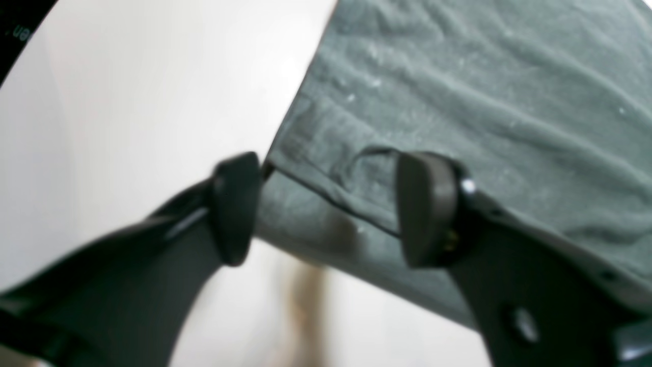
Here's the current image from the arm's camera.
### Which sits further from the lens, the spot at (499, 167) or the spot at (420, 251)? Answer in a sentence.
I think the spot at (499, 167).

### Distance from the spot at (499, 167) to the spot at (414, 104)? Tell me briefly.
Somewhere around 7.0 centimeters.

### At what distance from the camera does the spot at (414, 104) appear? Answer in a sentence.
The depth is 18.0 centimeters.

